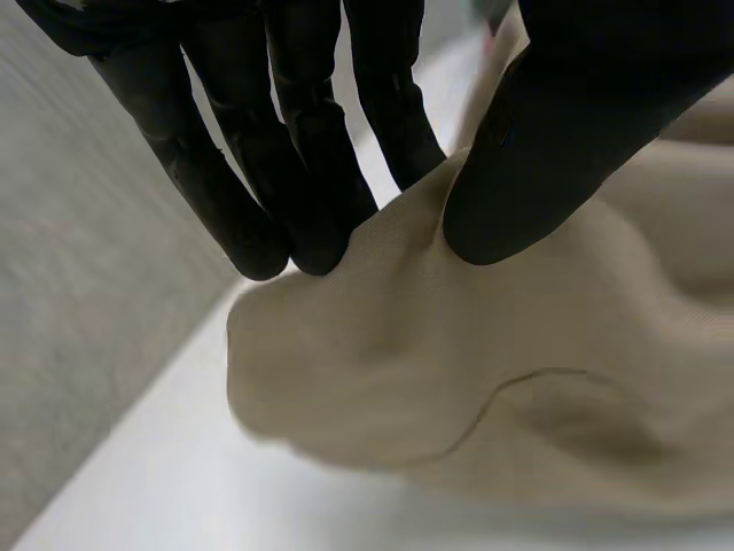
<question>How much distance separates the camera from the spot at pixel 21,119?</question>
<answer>Roughly 468 millimetres.</answer>
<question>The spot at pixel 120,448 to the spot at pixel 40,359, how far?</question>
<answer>Roughly 129 millimetres.</answer>
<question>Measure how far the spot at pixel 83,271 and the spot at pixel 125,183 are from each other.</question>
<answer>Roughly 116 millimetres.</answer>
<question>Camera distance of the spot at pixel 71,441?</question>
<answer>Roughly 505 millimetres.</answer>
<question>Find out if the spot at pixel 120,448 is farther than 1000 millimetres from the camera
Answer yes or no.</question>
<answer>No.</answer>
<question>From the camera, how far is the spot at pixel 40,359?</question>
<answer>Roughly 484 millimetres.</answer>
